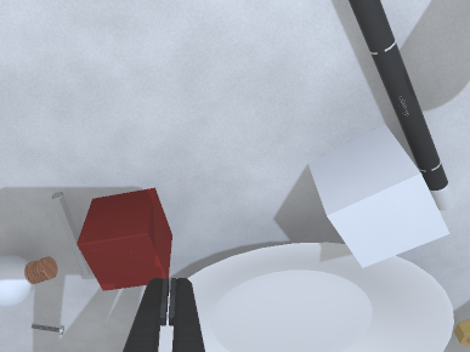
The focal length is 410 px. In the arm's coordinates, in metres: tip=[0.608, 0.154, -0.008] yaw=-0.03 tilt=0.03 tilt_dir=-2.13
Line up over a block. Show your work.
Block: at (126, 239)
Going straight down, the gripper lands at: (180, 164)
Gap right in the image ≈ -0.023 m
Gap up in the image ≈ -0.017 m
Image right, in the arm's axes = (cos(yaw), sin(yaw)) = (cos(-0.03), sin(-0.03)) = (1.000, -0.030)
Image up, in the arm's axes = (-sin(yaw), cos(yaw)) = (0.030, 1.000)
Move = gap right * image right + gap up * image up = -0.023 * (1.000, -0.030) + (-0.017) * (0.030, 1.000) = (-0.024, -0.016) m
Goal = tip + move = (0.608, 0.154) + (-0.024, -0.016) = (0.584, 0.138) m
Distance to move = sqrt((-0.024)^2 + (-0.016)^2) = 0.029 m
Lined up before moving (within 0.02 m)? 0.029 >= 0.02, so no
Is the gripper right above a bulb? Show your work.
Bulb: at (13, 279)
Going straight down, the gripper lands at: (180, 164)
Gap right in the image ≈ -0.086 m
Gap up in the image ≈ -0.058 m
Image right, in the arm's axes = (cos(yaw), sin(yaw)) = (cos(-0.03), sin(-0.03)) = (1.000, -0.030)
Image up, in the arm's axes = (-sin(yaw), cos(yaw)) = (0.030, 1.000)
Move = gap right * image right + gap up * image up = -0.086 * (1.000, -0.030) + (-0.058) * (0.030, 1.000) = (-0.088, -0.055) m
Goal = tip + move = (0.608, 0.154) + (-0.088, -0.055) = (0.520, 0.099) m
Distance to move = sqrt((-0.088)^2 + (-0.055)^2) = 0.104 m
Lined up (within 0.02 m)? 0.104 >= 0.02, so no
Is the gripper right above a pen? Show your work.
Pen: at (394, 73)
Going straight down, the gripper lands at: (180, 164)
Gap right in the image ≈ 0.082 m
Gap up in the image ≈ 0.046 m
Image right, in the arm's axes = (cos(yaw), sin(yaw)) = (cos(-0.03), sin(-0.03)) = (1.000, -0.030)
Image up, in the arm's axes = (-sin(yaw), cos(yaw)) = (0.030, 1.000)
Move = gap right * image right + gap up * image up = 0.082 * (1.000, -0.030) + 0.046 * (0.030, 1.000) = (0.083, 0.044) m
Goal = tip + move = (0.608, 0.154) + (0.083, 0.044) = (0.691, 0.198) m
Distance to move = sqrt(0.083^2 + 0.044^2) = 0.094 m
Lined up (within 0.02 m)? 0.094 >= 0.02, so no
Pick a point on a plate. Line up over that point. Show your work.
Plate: at (315, 322)
Going straight down, the gripper lands at: (180, 164)
Gap right in the image ≈ 0.079 m
Gap up in the image ≈ -0.116 m
Image right, in the arm's axes = (cos(yaw), sin(yaw)) = (cos(-0.03), sin(-0.03)) = (1.000, -0.030)
Image up, in the arm's axes = (-sin(yaw), cos(yaw)) = (0.030, 1.000)
Move = gap right * image right + gap up * image up = 0.079 * (1.000, -0.030) + (-0.116) * (0.030, 1.000) = (0.076, -0.118) m
Goal = tip + move = (0.608, 0.154) + (0.076, -0.118) = (0.684, 0.036) m
Distance to move = sqrt(0.076^2 + (-0.118)^2) = 0.140 m
Lined up before moving (within 0.02 m)? 0.140 >= 0.02, so no
